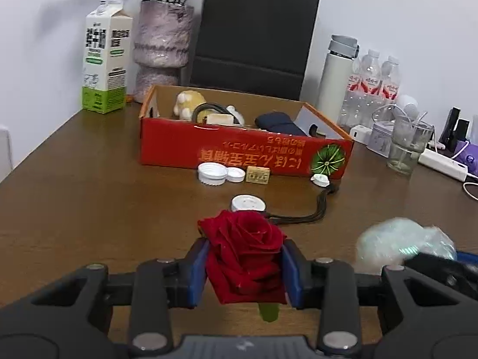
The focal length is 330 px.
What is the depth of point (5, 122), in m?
0.808
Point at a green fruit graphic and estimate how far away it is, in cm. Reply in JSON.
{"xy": [328, 160], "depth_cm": 50.6}
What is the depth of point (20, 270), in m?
0.232
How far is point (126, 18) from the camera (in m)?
0.585
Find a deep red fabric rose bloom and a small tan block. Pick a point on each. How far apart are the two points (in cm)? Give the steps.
Deep red fabric rose bloom: at (244, 254), depth ≈ 13.8 cm
Small tan block: at (257, 174), depth ≈ 46.4 cm
Gap in the image plane ≈ 3.2 cm
Depth gap = 46.4 - 13.8 = 32.6 cm
Distance = √(gap in the image plane² + depth gap²) = √(3.2² + 32.6²) = 32.8 cm
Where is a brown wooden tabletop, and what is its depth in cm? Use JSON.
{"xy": [76, 201], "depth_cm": 34.5}
